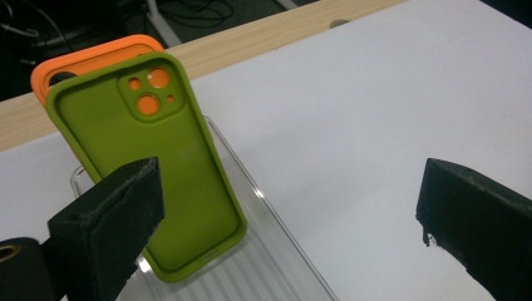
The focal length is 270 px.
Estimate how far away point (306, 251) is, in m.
0.230
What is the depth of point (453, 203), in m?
0.076
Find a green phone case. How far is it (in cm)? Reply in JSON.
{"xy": [185, 174], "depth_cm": 19.4}
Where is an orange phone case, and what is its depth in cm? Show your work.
Location: (94, 57)
Edge pixels: (33, 88), (148, 35)
Span in pixels = √((148 − 33)² + (88 − 35)²) = 127 px
Actual span ≈ 7.3 cm
Distance from the camera = focal length × actual span ÷ span in pixels = 270 × 7.3 ÷ 127 = 15.5 cm
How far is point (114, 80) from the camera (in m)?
0.161
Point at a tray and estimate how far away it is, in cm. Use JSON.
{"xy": [276, 264], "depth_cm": 22.3}
